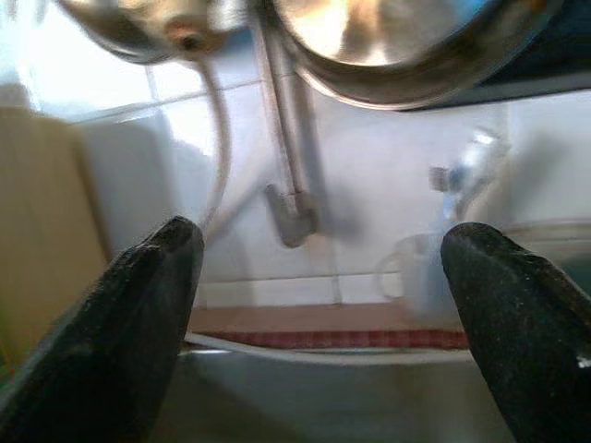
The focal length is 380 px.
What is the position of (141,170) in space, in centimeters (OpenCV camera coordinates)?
(-19.9, -6.2, 47.7)

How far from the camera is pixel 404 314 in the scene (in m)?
0.397

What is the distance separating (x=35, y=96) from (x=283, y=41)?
359 mm

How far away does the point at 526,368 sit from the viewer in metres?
0.068

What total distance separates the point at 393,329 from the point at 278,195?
17.9 cm

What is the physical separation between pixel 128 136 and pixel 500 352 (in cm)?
48.9

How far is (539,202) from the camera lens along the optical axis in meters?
0.368

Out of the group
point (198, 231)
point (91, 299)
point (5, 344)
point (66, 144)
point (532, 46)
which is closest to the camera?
point (91, 299)

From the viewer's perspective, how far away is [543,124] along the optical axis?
352 mm

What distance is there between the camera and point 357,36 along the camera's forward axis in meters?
0.313

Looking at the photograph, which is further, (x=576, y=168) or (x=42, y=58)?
(x=42, y=58)

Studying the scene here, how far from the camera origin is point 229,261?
47.3 cm

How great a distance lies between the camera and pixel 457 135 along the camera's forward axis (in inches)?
14.67

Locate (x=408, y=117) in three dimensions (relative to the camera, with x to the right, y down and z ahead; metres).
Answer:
(0.115, -0.103, 0.380)

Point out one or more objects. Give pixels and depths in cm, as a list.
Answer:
- tap (476,166): 30.4 cm

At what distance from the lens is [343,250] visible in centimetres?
43.2

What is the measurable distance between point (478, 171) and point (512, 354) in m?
0.263

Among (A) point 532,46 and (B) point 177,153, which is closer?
(A) point 532,46
